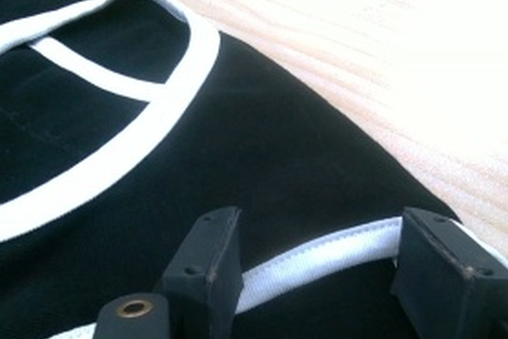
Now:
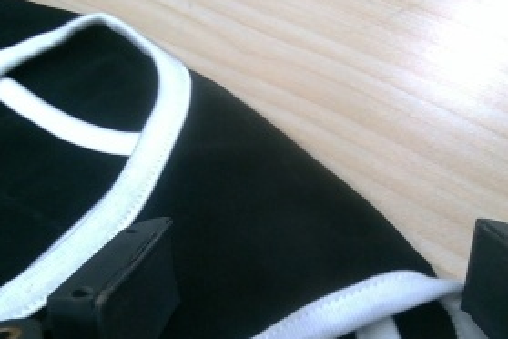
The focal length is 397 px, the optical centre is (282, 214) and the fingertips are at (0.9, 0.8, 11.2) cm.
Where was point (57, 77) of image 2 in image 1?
[95, 38]
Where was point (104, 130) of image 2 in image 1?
[137, 81]
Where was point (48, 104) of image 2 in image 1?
[87, 60]
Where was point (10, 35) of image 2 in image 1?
[53, 1]
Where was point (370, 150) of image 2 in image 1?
[382, 102]
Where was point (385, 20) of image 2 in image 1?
[402, 2]
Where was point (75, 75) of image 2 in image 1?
[112, 37]
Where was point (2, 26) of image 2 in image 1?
out of view
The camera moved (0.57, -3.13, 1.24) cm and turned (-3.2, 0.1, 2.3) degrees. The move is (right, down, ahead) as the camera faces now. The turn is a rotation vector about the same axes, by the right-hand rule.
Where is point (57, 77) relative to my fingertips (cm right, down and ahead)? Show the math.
In image 1: (95, 38)
Lens distortion: small
With the camera's turn undone = (95, 38) rotated by (3.2, -0.1, -2.3) degrees = (82, 19)
Disparity in y = 19 - 77 = -58 px
Pixels from centre = 19 - 214 = -195 px
Depth = (focal length * move down - pixels from centre * move ahead) / disparity = (397 * (-3.13) - (-195) * 1.24) / (-58) = (-1242.61 - (-241.8)) / (-58) = -1000.81 / (-58) = 17.3 cm
Right of the camera: about -10.0 cm
Down from the camera: about -6.0 cm
Offset = (right, down, depth) - fingertips = (-10.0, -6.0, 17.3) - (0.9, 0.8, 11.2) = (-10.9, -6.8, 6.1) cm
Would closing now pinch that exact spot? no
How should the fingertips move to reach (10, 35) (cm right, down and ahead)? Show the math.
In image 1: (53, 1)
Lens distortion: small
With the camera's turn undone = (53, 1) rotated by (3.2, -0.1, -2.3) degrees = (36, -19)
Disparity in y = -19 - 35 = -54 px
Pixels from centre = -19 - 214 = -233 px
Depth = (focal length * move down - pixels from centre * move ahead) / disparity = (397 * (-3.13) - (-233) * 1.24) / (-54) = (-1242.61 - (-288.92)) / (-54) = -953.69 / (-54) = 17.7 cm
Right of the camera: about -12.3 cm
Down from the camera: about -8.0 cm
Offset = (right, down, depth) - fingertips = (-12.3, -8.0, 17.7) - (0.9, 0.8, 11.2) = (-13.2, -8.8, 6.5) cm
Would closing now pinch that exact spot? no
